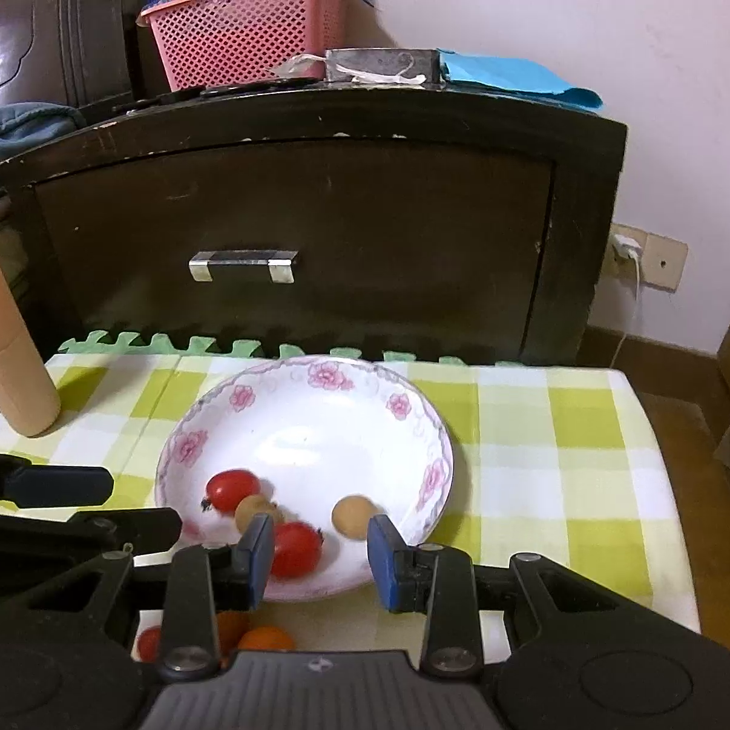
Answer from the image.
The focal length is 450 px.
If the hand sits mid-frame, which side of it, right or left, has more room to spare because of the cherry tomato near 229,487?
Right

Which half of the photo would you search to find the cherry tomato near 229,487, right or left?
Left

